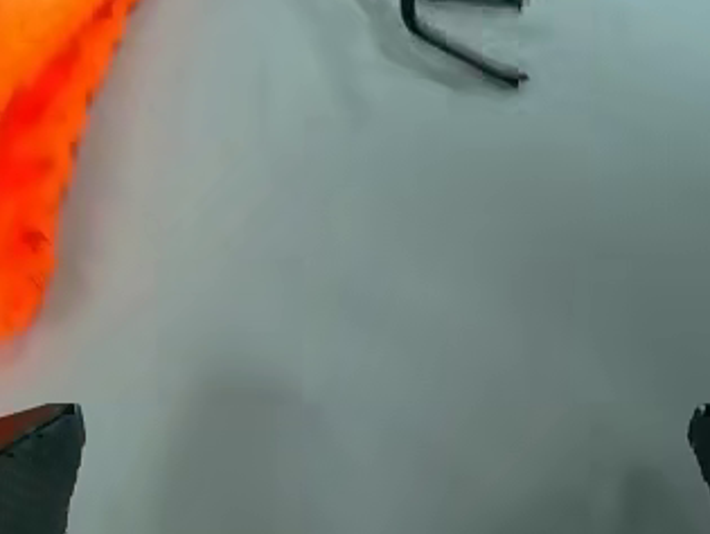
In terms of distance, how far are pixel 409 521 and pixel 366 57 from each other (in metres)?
0.094

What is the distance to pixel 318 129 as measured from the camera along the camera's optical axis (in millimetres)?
163

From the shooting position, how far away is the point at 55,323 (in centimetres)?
13.9

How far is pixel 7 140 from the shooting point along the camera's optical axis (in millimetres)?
152

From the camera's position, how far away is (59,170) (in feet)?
0.506

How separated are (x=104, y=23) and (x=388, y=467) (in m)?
0.111

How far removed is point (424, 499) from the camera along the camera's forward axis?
0.364ft

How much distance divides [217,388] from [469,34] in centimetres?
8.5

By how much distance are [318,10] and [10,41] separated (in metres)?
0.059

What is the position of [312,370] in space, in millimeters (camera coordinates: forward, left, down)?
(127, 6, 15)

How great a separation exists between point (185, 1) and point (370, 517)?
12.1 centimetres

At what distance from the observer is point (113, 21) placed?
179 millimetres

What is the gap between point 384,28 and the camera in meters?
0.176

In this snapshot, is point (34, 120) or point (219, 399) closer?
point (219, 399)

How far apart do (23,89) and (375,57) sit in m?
0.064

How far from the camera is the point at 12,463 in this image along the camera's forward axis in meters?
0.076

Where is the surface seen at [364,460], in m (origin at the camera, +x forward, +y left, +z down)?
(0.116, -0.001, 0.026)

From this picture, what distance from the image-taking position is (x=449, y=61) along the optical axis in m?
0.168

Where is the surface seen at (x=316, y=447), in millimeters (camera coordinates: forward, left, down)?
(118, 5, 24)
